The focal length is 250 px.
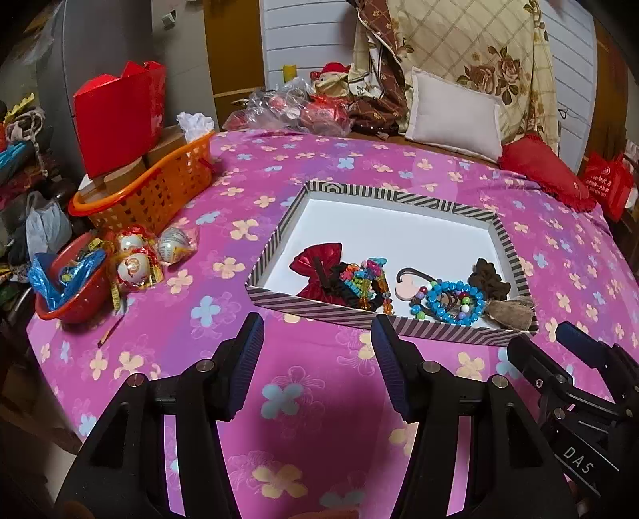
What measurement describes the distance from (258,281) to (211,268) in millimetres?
89

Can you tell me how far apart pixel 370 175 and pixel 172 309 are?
43.8 cm

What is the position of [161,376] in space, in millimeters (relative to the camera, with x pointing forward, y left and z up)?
(203, 163, -122)

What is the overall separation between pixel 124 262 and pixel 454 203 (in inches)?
19.63

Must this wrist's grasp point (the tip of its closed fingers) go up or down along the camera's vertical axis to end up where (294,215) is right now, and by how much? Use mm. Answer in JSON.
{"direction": "up", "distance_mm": 101}

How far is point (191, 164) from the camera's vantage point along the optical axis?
407mm

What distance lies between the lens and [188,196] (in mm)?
442

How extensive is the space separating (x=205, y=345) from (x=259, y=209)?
249mm

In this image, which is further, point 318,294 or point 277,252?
point 277,252

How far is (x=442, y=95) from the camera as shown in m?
0.720

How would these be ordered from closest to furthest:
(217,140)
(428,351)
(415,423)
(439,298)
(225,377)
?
(225,377)
(415,423)
(428,351)
(439,298)
(217,140)

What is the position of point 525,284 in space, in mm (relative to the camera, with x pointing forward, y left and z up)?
(222, -260, -29)

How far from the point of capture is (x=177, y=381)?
66 millimetres

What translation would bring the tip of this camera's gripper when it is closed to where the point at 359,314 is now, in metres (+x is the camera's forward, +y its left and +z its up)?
(0.090, -0.040, -0.014)

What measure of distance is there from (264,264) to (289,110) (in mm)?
798

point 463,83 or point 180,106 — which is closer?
point 463,83

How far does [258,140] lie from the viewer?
0.665 meters

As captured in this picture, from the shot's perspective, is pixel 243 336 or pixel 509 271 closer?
pixel 243 336

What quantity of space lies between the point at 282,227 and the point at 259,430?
24.1cm

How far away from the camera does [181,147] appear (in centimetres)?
35.9

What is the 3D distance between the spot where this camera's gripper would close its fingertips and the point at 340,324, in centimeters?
12.5

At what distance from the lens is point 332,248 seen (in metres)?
0.306

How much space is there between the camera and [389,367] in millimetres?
90

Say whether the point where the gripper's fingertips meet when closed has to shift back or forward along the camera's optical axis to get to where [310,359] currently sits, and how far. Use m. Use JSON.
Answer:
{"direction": "forward", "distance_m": 0.092}

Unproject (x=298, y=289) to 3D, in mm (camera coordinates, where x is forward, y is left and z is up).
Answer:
(280, 20, -32)

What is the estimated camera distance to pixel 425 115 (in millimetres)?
747

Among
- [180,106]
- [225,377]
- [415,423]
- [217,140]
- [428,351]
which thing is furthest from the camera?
[180,106]
